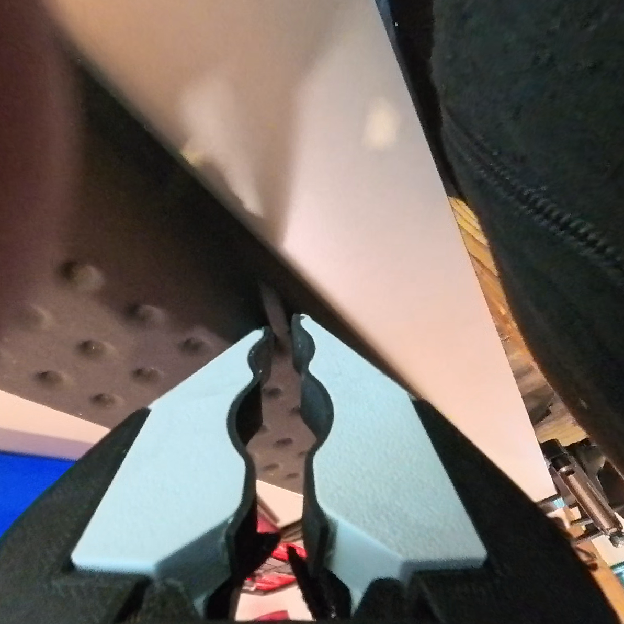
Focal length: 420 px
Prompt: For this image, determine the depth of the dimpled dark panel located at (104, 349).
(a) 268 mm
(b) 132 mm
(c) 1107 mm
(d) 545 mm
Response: (b)

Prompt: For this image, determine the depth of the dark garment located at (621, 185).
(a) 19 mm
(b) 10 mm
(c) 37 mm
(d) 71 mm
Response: (d)

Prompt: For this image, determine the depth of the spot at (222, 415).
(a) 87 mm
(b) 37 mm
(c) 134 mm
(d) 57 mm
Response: (a)

